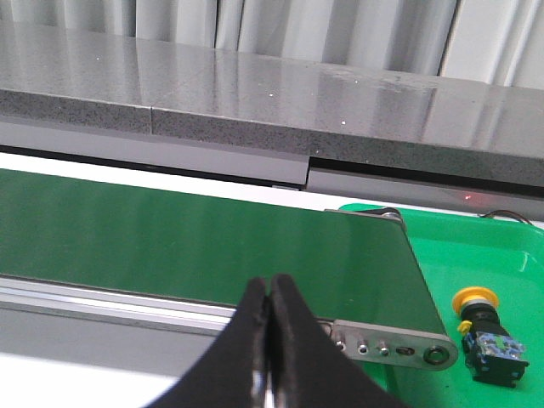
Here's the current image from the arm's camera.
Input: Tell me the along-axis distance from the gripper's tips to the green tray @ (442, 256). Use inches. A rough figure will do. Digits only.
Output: 13
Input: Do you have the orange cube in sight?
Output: No
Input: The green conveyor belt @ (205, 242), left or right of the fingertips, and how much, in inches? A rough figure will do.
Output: left: 2
